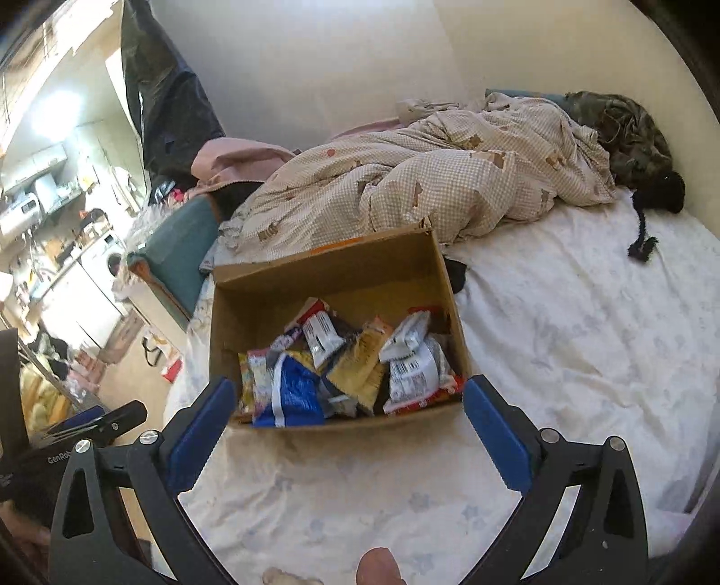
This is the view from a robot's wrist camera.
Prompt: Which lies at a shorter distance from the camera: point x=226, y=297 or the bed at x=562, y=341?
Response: bed at x=562, y=341

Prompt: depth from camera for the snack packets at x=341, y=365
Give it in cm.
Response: 29.5

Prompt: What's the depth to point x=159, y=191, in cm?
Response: 91.2

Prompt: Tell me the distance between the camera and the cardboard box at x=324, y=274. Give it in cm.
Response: 34.9

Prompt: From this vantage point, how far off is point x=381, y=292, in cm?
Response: 38.0

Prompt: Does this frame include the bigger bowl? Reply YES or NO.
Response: NO

